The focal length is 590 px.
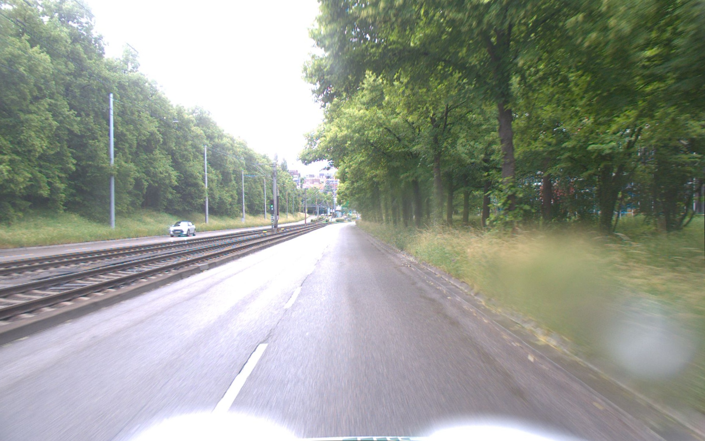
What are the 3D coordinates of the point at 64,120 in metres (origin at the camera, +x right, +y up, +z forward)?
(-21.25, 6.65, 42.84)

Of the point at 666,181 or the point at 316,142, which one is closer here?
the point at 666,181

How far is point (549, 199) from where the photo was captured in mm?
30892

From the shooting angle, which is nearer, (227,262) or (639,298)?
(639,298)

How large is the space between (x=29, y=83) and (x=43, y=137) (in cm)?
389

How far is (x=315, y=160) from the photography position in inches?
1194

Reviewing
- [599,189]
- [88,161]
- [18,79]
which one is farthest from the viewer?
[88,161]

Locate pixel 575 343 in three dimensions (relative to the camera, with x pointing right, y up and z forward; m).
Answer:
(2.36, -1.31, 6.45)

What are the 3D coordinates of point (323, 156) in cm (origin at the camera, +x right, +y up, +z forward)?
(-176, 295, 3023)

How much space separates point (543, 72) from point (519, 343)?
8938mm

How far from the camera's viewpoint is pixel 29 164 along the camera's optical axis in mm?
40466

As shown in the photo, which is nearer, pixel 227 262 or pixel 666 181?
pixel 227 262

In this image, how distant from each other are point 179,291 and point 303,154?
18482mm

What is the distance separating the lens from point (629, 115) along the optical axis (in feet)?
48.4

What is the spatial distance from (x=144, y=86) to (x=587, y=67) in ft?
171

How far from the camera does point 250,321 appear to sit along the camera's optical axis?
8790mm

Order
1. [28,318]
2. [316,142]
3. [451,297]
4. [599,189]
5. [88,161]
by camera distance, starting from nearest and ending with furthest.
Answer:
[28,318]
[451,297]
[599,189]
[316,142]
[88,161]

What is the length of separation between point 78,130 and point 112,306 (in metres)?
39.5

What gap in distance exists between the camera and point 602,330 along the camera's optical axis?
234 inches

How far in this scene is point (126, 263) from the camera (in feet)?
65.2

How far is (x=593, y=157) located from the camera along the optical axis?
23.7m

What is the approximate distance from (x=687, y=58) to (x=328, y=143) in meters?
18.5

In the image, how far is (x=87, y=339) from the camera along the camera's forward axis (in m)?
7.56
